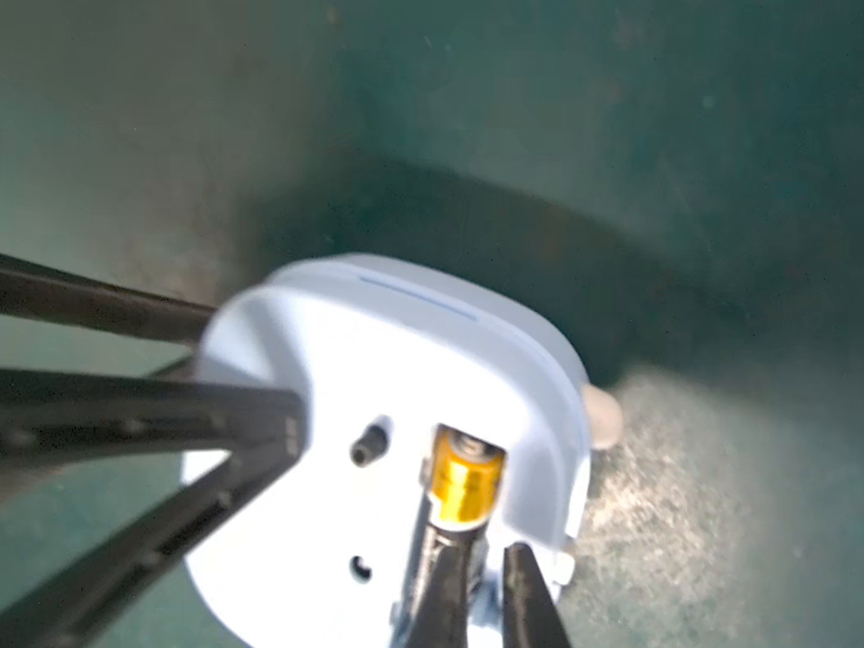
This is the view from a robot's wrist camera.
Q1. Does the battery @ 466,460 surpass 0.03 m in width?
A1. No.

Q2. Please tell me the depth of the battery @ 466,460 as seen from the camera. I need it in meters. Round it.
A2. 0.10 m.

